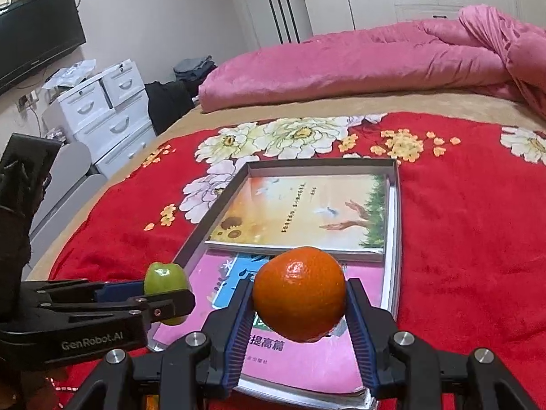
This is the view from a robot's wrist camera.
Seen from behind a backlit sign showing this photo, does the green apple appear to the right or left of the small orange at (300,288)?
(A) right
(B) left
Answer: (A)
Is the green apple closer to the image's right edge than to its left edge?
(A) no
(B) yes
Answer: (A)
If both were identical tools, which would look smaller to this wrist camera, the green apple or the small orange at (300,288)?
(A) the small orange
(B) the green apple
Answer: (B)
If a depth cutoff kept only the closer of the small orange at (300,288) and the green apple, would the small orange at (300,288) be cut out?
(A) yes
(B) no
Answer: (B)
